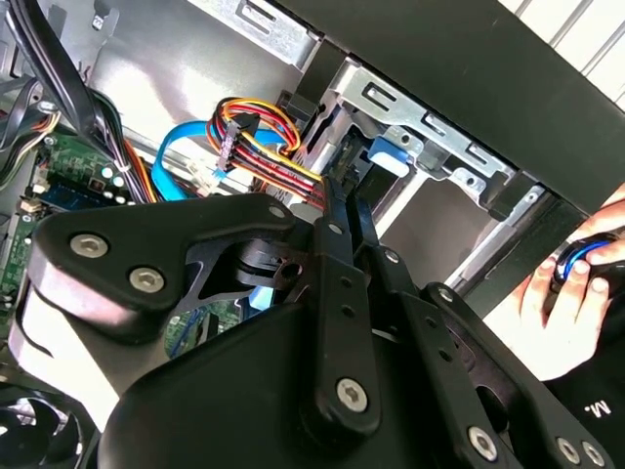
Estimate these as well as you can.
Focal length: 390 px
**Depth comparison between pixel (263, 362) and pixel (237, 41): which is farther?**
Probably pixel (237, 41).

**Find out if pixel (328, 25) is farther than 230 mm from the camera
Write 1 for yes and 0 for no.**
0

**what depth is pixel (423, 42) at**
Maybe 119 mm.

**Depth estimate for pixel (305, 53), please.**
Depth: 123 mm.

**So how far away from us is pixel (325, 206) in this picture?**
About 146 mm.

